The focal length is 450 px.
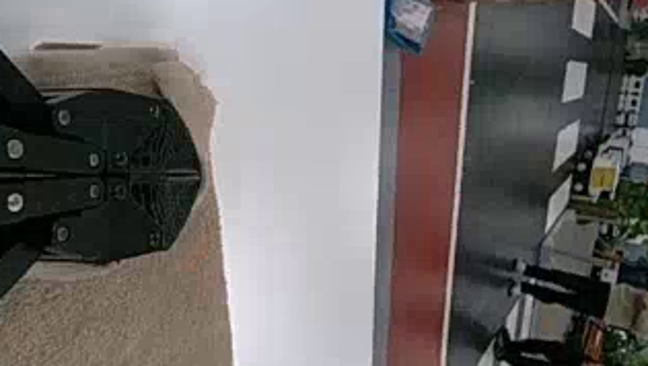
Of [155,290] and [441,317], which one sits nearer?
[155,290]

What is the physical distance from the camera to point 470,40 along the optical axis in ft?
9.128

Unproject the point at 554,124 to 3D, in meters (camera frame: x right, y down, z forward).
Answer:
(3.020, -0.769, 5.645)

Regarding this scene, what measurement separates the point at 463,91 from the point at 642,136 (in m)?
12.591

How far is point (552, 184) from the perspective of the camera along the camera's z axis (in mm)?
6143

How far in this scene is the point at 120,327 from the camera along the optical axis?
23.6 cm

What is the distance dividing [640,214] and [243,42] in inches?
356.19

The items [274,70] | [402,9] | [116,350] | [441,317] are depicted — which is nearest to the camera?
[116,350]

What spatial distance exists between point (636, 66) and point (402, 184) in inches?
511.11

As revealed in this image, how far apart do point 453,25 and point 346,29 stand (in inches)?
95.06

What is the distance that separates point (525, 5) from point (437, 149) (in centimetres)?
197.9

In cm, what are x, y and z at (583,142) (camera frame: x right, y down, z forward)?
(493.6, -76.4, 816.9)

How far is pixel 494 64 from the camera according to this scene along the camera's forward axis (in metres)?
3.251

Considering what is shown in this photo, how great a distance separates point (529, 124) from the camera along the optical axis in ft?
14.795

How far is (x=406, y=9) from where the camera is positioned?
5.995 ft

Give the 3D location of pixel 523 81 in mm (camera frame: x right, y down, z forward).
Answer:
(1862, -950, 4029)

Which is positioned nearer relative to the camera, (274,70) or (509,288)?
(274,70)

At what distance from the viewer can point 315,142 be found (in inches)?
14.19

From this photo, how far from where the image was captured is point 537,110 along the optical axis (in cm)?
470.3

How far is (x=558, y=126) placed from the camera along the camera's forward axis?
230.20 inches

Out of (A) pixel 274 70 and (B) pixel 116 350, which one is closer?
(B) pixel 116 350

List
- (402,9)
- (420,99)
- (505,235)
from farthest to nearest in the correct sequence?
(505,235) → (420,99) → (402,9)

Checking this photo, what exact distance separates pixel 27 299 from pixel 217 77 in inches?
6.03
